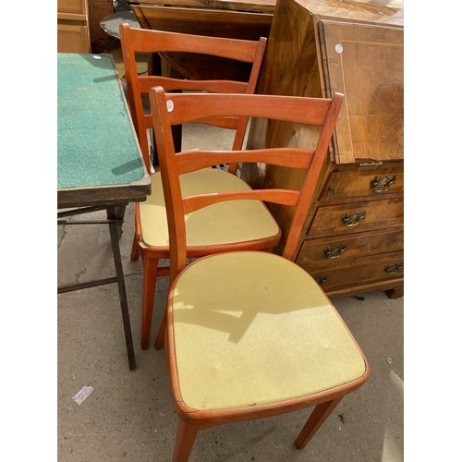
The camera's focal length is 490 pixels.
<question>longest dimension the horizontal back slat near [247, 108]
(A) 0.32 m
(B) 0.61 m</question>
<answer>A</answer>
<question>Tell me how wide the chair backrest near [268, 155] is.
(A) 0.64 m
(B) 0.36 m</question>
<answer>B</answer>
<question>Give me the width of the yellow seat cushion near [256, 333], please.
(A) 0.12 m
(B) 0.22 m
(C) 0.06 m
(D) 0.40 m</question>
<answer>D</answer>
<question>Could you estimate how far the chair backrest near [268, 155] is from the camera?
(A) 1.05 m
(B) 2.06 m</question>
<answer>A</answer>
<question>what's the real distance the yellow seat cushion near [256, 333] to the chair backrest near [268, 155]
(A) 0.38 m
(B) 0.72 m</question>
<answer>A</answer>
